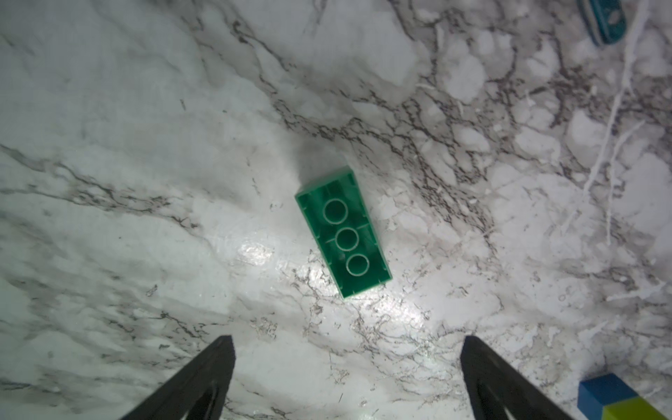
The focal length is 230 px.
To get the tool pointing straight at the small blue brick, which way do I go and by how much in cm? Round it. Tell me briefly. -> Correction is 22 cm to the right and 12 cm down.
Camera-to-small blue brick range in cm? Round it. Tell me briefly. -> Its depth is about 20 cm.
